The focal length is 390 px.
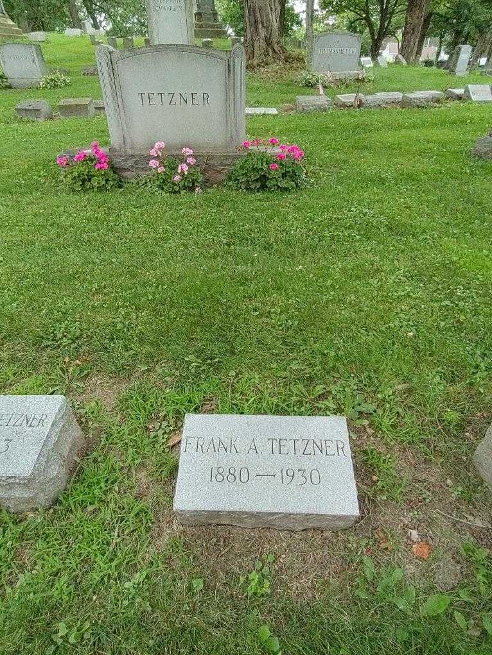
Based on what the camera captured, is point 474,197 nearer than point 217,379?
No

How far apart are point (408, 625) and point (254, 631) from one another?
26.1 inches

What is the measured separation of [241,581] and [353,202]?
4.51 meters

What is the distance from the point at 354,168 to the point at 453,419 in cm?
479

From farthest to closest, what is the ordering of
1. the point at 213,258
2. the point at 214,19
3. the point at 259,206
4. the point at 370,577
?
the point at 214,19
the point at 259,206
the point at 213,258
the point at 370,577

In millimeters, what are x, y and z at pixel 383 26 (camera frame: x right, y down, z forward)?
(9561, -20910, 26868)

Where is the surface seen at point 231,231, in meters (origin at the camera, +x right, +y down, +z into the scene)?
(-0.16, -1.09, 4.42)

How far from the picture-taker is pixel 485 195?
5010 millimetres

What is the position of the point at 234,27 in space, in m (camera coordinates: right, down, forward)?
(-0.91, -24.23, 31.27)

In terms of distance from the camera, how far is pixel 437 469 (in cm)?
226

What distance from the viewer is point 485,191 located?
5150mm

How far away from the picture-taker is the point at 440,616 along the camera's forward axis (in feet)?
5.55

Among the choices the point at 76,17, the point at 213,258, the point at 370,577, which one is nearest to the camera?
the point at 370,577

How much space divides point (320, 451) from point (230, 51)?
17.3 feet

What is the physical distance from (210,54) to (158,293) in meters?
3.68

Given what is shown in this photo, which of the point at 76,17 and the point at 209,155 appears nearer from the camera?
the point at 209,155

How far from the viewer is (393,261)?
3878 mm

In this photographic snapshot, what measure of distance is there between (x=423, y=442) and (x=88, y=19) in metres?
53.9

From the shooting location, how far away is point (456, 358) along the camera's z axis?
2.84 metres

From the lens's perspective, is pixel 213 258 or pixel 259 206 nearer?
pixel 213 258

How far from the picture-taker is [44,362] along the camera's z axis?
293 centimetres

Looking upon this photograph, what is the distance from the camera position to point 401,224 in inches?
175

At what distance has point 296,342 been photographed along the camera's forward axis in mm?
2986
